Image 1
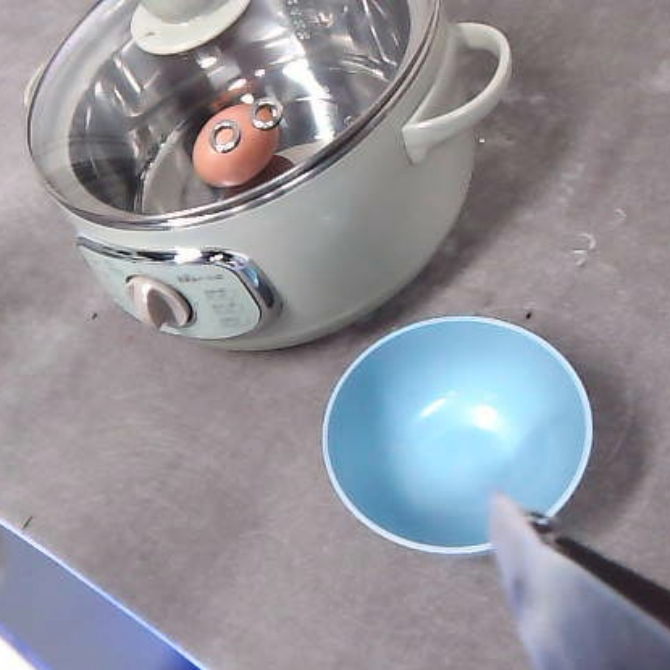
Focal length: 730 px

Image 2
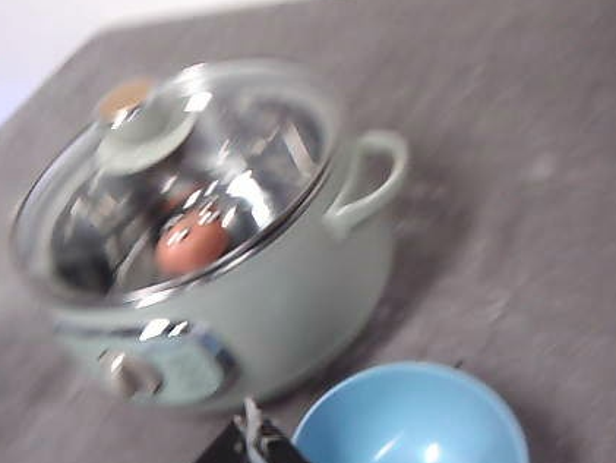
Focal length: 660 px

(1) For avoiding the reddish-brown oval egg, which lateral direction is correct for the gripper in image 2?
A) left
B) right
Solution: B
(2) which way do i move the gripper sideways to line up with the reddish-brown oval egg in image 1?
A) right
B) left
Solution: B
